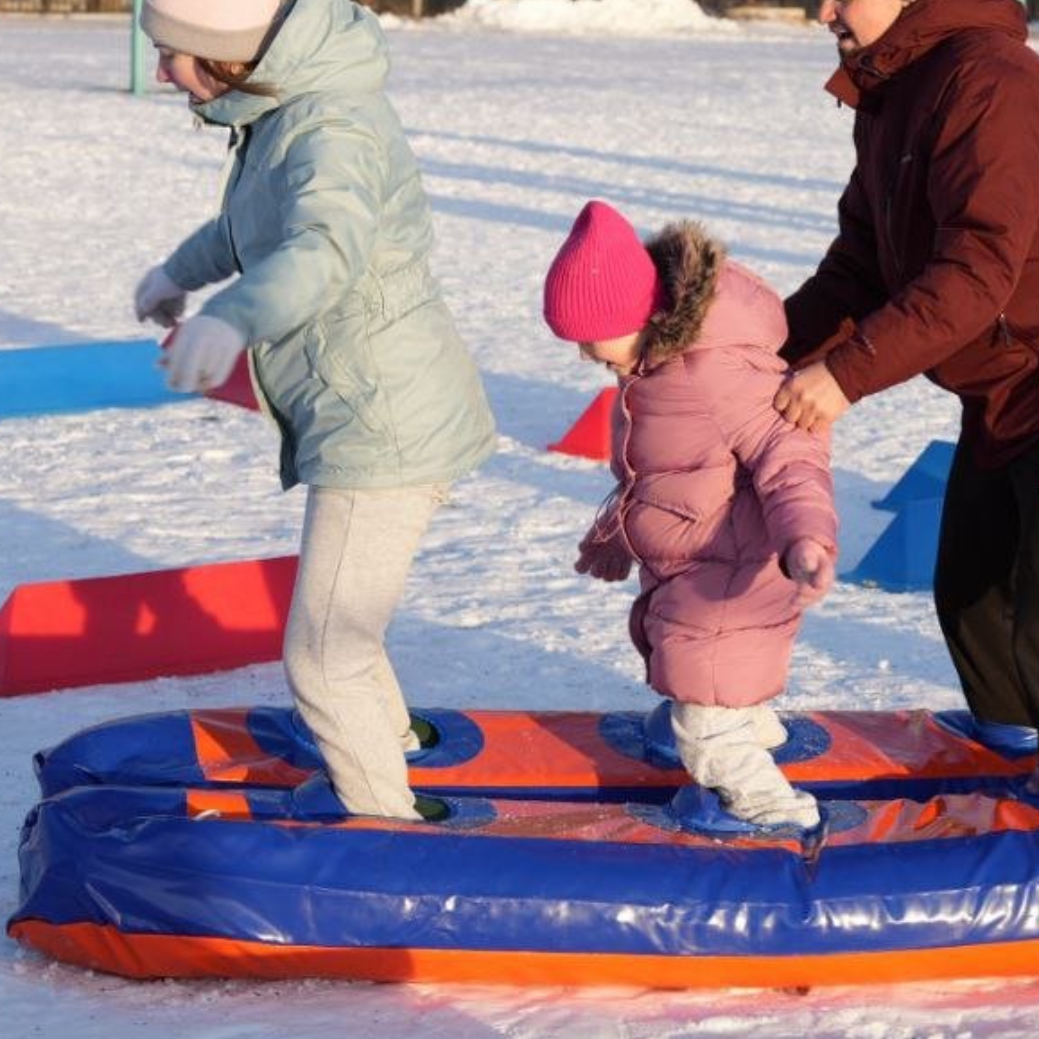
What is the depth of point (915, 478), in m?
7.625
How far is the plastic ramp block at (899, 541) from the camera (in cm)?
697.7
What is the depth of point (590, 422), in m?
8.461
